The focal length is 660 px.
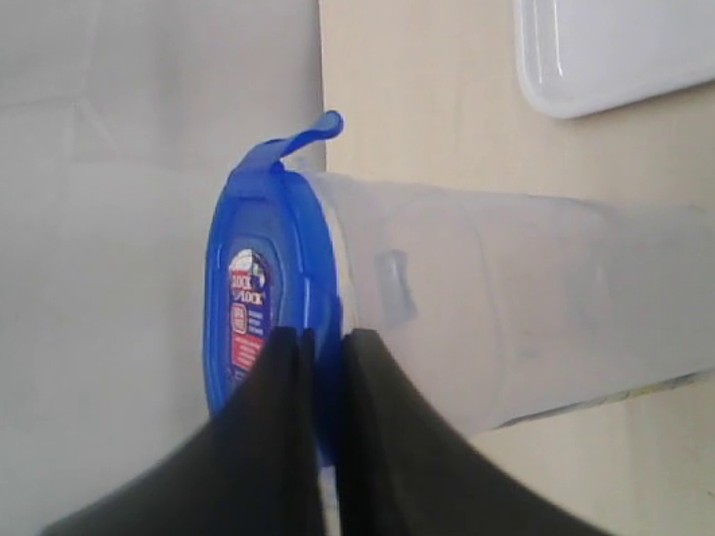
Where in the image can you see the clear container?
[552, 303]

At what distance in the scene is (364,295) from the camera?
137 mm

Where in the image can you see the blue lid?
[247,303]

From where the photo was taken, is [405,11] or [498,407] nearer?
[498,407]

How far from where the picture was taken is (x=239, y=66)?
48.8cm

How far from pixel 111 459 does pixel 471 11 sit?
355 millimetres

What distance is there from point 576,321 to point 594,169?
0.475 feet

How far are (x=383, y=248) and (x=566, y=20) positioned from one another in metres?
0.208

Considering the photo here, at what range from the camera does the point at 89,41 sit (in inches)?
17.17

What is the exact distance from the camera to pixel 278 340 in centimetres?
11.0

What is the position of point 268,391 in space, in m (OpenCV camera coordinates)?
(-0.012, 0.017, 0.091)

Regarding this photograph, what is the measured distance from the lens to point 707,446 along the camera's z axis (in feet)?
0.873

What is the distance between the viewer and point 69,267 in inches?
16.77

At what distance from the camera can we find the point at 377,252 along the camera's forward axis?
14.4 centimetres

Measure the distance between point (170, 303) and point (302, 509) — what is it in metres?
0.415

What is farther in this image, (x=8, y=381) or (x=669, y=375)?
(x=8, y=381)

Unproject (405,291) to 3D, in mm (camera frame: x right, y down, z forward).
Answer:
(11, 5, 146)

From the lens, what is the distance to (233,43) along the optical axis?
48.6 centimetres

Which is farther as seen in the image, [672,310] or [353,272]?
[672,310]
